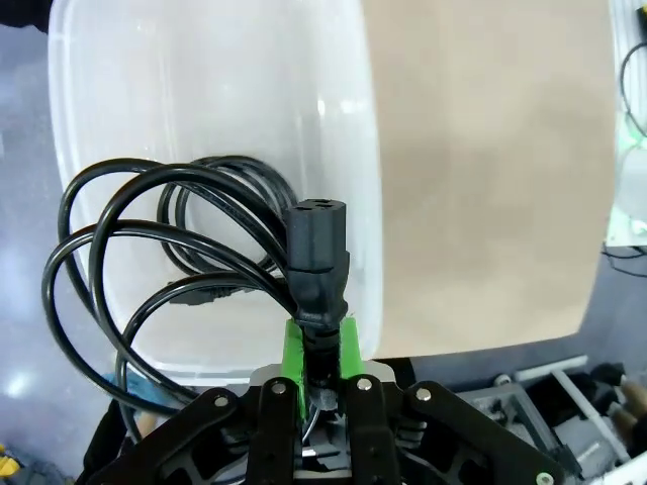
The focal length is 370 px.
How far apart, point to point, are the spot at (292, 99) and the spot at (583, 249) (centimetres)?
37.6 centimetres
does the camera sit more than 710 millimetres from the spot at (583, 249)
no
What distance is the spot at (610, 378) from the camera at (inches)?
61.8 inches
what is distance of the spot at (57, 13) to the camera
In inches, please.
6.6 inches
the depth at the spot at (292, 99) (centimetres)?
30.1 centimetres
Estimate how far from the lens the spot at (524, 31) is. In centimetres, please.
28.3 centimetres
